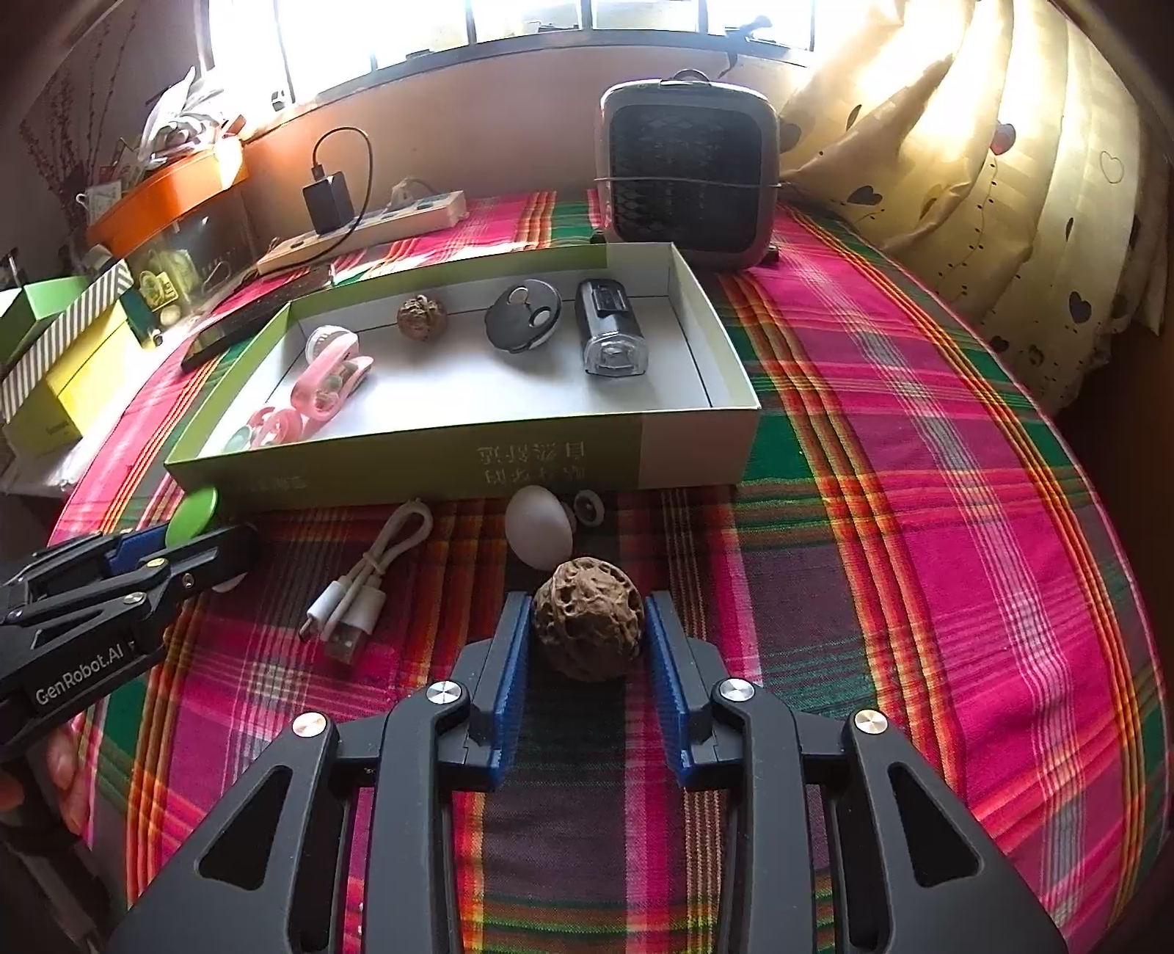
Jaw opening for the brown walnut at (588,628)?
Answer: 28 millimetres
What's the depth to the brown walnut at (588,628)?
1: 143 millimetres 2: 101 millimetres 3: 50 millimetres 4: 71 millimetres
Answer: 2
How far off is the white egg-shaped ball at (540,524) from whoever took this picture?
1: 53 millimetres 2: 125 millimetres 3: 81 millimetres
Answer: 2
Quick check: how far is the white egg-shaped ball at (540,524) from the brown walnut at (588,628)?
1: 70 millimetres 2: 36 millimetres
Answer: 2
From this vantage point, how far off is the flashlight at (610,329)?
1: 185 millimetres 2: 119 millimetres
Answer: 1
